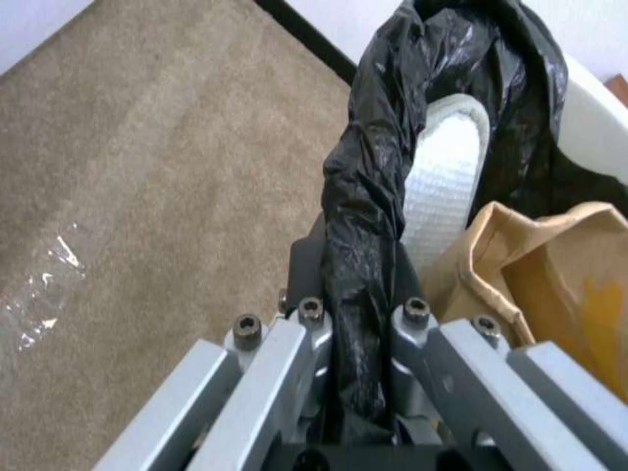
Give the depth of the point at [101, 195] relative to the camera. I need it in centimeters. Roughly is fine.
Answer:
About 48 centimeters.
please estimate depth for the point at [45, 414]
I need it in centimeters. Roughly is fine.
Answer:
About 36 centimeters.
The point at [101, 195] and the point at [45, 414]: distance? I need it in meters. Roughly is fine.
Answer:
About 0.23 meters.
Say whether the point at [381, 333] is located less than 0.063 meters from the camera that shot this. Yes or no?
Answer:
No.
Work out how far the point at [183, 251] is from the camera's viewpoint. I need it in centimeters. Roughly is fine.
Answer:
About 51 centimeters.
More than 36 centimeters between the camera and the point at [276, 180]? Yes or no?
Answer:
Yes.
